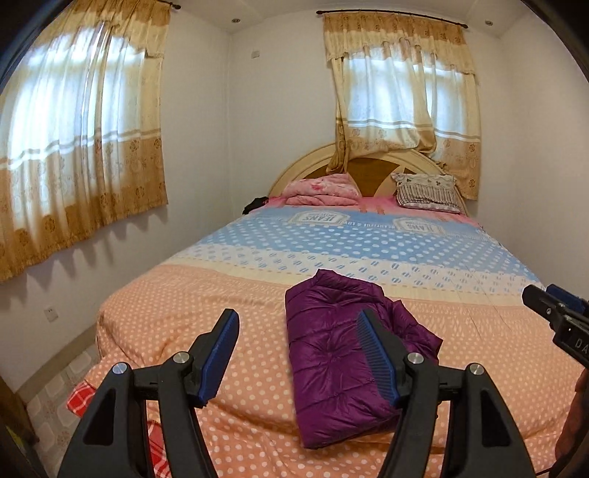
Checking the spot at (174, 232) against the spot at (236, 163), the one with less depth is the spot at (174, 232).
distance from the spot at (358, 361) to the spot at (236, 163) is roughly 8.0 feet
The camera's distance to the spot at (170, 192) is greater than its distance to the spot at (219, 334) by 5.1 feet.
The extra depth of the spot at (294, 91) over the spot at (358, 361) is 5.0 feet.
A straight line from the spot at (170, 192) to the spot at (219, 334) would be 6.4 feet long.
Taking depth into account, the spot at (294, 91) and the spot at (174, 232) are 5.7 feet apart.
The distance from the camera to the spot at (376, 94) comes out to 5.1 feet.
